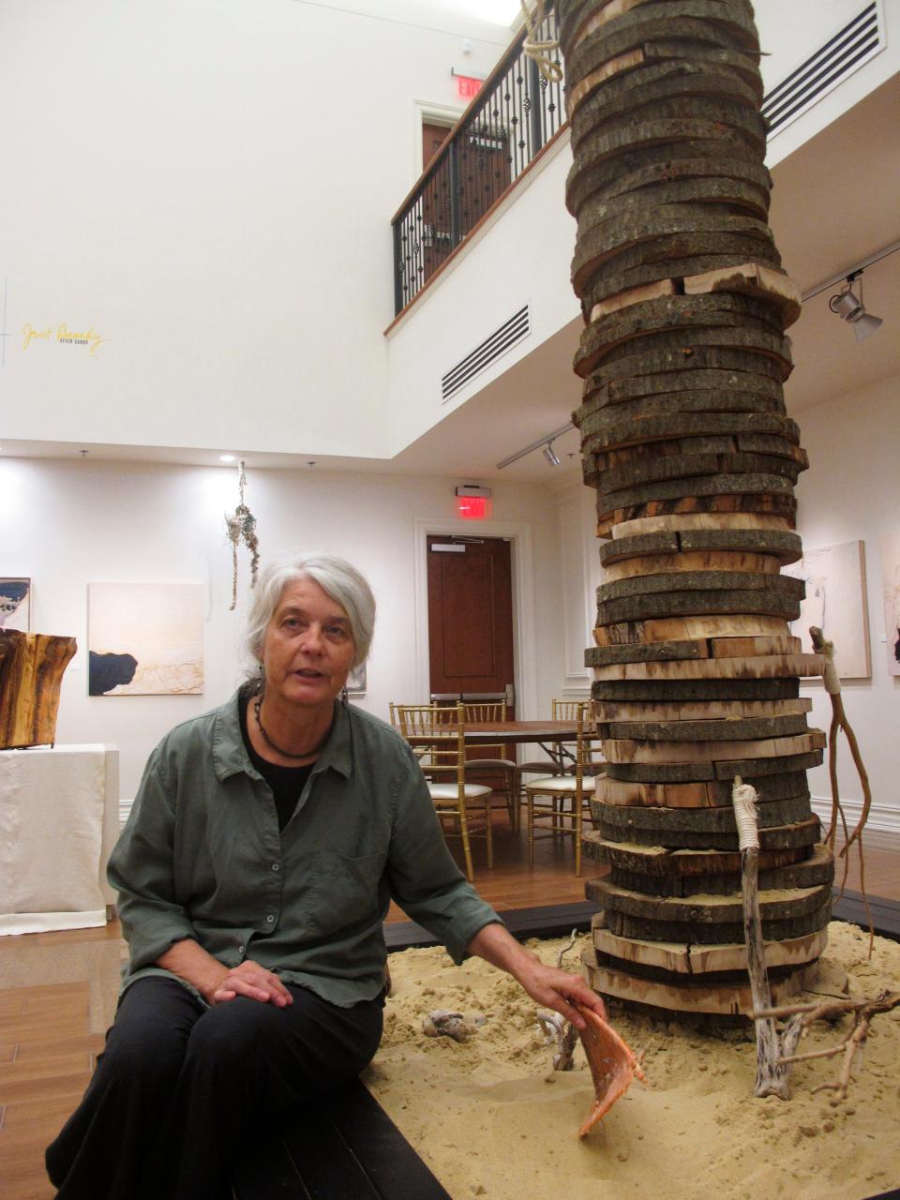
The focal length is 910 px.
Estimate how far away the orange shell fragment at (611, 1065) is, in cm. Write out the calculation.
Edge pixels: (585, 1008), (584, 1137)
Real span ≈ 19.7 cm
Span in pixels = √((585 - 584)² + (1137 - 1008)²) = 129 px
Distance = focal length · real span / span in pixels = 910 · 19.7 / 129 = 139.0 cm
